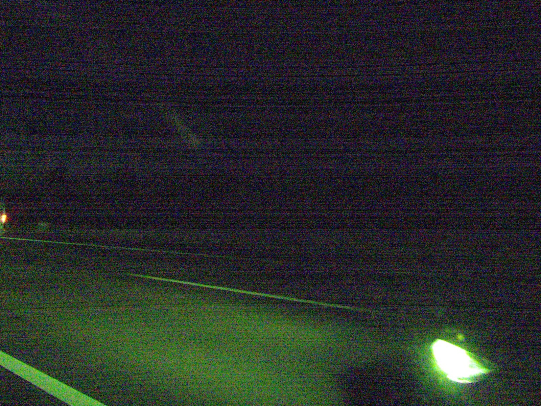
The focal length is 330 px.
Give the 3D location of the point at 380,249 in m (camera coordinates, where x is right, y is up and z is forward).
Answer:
(4.32, -1.75, 12.91)

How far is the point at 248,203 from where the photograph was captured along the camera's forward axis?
43.1 m

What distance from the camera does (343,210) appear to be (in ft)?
126

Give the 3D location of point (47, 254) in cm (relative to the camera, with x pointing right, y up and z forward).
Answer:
(-817, -183, 1235)

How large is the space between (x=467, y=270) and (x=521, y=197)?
1690 cm

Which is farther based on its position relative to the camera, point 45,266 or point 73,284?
point 45,266

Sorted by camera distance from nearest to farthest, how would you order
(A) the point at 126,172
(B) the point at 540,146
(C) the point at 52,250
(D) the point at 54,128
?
(C) the point at 52,250 < (B) the point at 540,146 < (A) the point at 126,172 < (D) the point at 54,128

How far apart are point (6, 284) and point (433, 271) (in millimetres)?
10065

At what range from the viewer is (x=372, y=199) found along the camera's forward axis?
4308cm

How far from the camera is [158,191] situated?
153 feet

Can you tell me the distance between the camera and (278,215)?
107ft

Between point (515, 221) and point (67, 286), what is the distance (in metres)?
24.1

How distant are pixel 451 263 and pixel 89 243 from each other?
16.7 meters

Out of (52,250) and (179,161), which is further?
(179,161)

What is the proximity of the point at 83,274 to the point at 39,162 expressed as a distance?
86.7 metres

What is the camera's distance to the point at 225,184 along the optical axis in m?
42.5

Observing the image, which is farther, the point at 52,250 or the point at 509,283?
the point at 52,250

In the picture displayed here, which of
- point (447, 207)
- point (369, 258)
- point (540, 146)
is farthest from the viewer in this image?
point (447, 207)

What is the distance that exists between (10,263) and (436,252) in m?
14.0

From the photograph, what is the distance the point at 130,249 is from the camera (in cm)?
1448

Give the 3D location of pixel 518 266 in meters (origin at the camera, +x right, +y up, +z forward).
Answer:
(7.51, -1.86, 9.82)

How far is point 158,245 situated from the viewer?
16134mm

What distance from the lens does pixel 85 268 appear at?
9.23 meters
